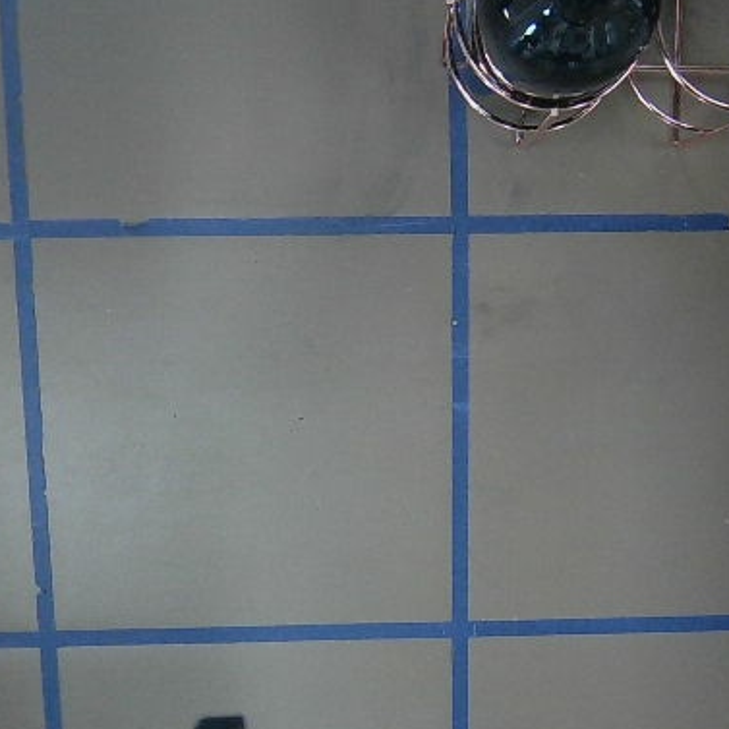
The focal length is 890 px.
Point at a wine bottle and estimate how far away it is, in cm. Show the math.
Position in the image: (565, 4)
Edge pixels: (476, 20), (654, 20)
Span in pixels = 654 - 476 = 178 px
True span ≈ 6.7 cm
Depth = focal length * true span / span in pixels = 890 * 6.7 / 178 = 33.5 cm
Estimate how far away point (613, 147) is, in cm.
50.2
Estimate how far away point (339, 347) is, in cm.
51.3
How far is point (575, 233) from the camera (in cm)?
50.8
